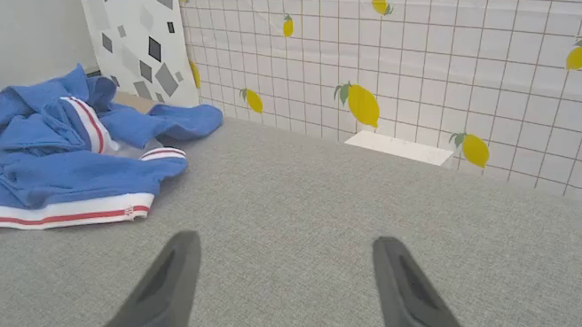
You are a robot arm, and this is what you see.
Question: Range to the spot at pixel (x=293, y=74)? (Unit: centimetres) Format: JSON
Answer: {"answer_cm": 106.7}

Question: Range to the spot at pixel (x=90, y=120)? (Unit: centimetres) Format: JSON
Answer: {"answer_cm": 38.6}

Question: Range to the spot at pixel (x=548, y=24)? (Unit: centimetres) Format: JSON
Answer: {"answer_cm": 71.7}

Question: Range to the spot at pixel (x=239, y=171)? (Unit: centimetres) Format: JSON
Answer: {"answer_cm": 40.0}

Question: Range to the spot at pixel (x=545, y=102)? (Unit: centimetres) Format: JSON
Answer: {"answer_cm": 76.0}

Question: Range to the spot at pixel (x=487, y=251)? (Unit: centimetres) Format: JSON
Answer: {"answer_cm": 28.3}

